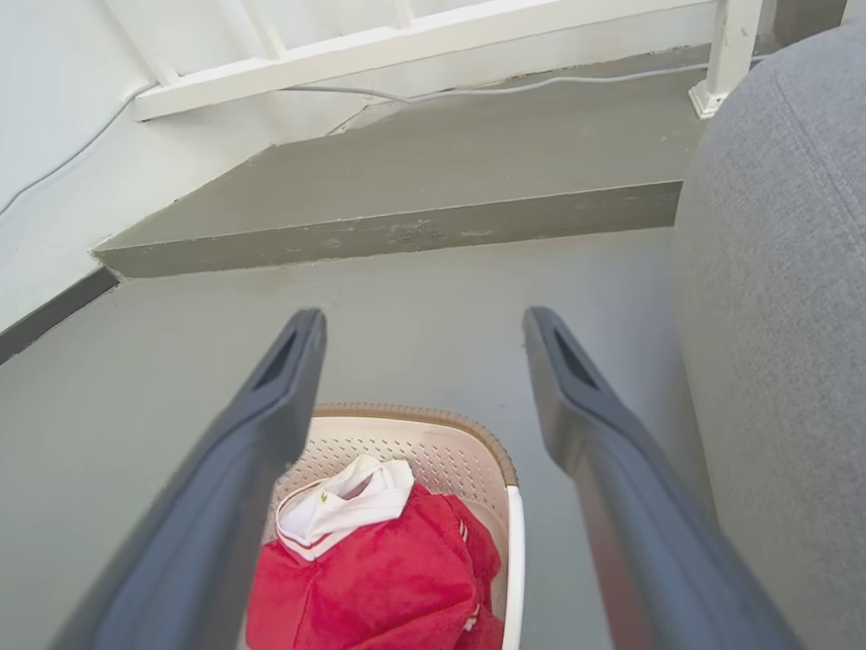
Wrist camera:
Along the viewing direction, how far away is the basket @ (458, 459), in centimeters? 41.7 cm
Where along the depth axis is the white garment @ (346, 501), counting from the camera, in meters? 0.391 m
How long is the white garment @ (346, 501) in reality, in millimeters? 124 mm
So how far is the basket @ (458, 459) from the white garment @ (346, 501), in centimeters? 9.8 cm
